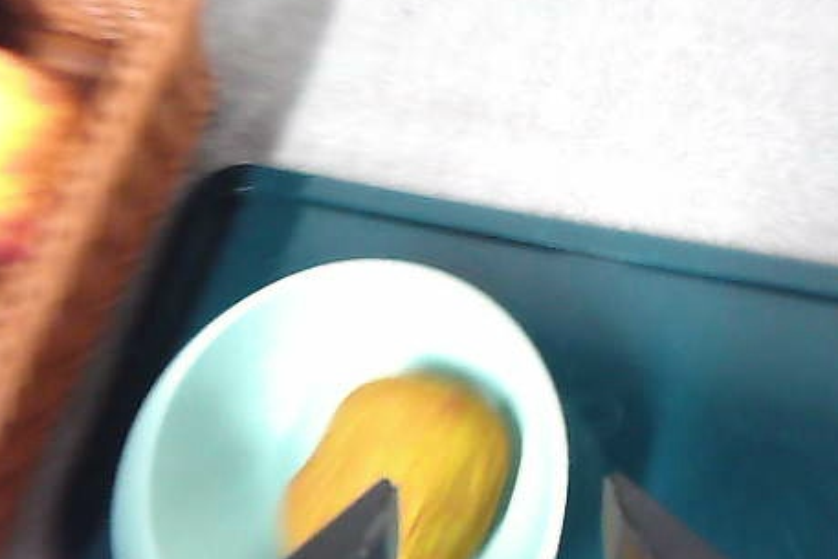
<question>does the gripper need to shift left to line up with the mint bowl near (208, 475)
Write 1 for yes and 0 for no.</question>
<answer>1</answer>
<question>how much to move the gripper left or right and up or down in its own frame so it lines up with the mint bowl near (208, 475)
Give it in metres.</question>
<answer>left by 0.087 metres, down by 0.064 metres</answer>
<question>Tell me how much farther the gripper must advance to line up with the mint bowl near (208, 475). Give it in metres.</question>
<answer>about 0.108 metres</answer>
